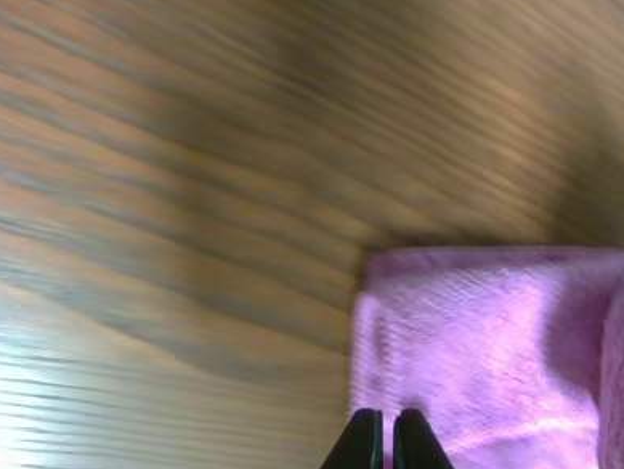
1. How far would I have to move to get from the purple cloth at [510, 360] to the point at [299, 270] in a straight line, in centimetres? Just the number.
9.0
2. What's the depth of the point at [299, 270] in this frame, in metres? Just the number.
0.185
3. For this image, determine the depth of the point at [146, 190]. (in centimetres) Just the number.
16.9
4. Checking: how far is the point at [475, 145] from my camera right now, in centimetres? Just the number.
20.6
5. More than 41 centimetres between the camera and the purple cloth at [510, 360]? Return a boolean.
False
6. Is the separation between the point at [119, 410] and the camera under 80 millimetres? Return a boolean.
False
